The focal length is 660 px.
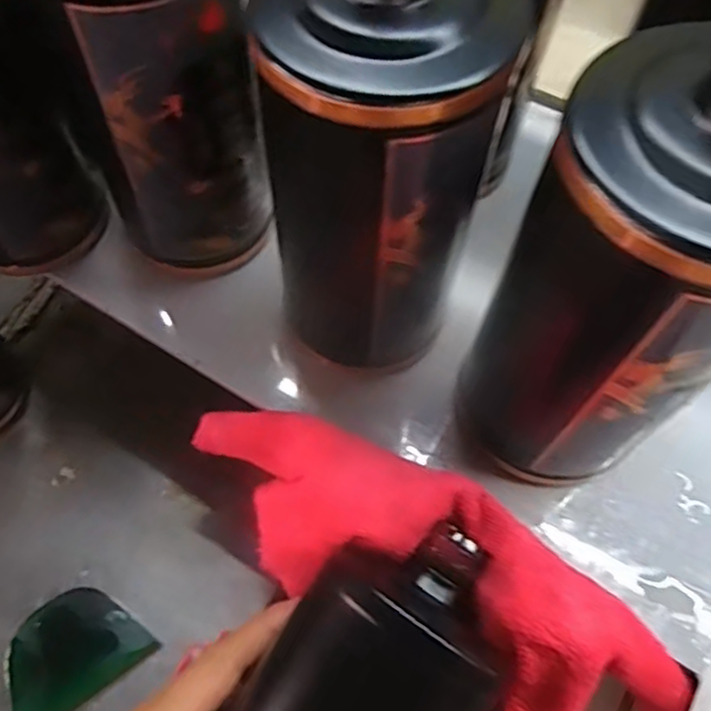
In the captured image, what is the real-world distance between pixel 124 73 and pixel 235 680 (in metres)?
0.23

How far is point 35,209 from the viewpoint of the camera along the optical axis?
0.30m

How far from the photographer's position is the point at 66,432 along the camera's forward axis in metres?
0.43

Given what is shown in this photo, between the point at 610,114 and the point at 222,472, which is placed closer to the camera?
the point at 610,114

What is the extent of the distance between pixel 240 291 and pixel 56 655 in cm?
22.2

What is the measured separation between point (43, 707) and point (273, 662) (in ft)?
0.57

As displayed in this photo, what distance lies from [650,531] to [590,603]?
58 mm

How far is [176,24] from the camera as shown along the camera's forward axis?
0.22 m

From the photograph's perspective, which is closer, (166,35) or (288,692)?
(166,35)

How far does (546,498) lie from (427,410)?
66 mm

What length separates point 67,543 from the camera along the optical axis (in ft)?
1.27

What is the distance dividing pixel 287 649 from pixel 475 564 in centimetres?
7.9

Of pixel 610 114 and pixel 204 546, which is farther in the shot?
pixel 204 546

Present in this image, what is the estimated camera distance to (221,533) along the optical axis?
1.302 ft

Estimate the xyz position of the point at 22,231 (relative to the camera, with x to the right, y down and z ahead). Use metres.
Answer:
(-0.161, -0.060, 0.310)

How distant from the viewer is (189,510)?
40.2 centimetres

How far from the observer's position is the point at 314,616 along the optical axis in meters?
0.25

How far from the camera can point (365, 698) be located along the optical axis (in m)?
0.24

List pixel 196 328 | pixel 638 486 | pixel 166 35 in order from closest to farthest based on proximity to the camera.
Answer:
pixel 166 35
pixel 638 486
pixel 196 328

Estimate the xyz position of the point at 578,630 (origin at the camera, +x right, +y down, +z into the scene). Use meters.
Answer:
(0.080, 0.100, 0.247)

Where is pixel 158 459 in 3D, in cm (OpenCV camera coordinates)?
(-12.8, 6.7, 41.9)

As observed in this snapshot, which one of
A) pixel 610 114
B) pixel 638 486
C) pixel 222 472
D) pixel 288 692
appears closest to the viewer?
pixel 610 114

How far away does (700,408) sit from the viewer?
315 mm
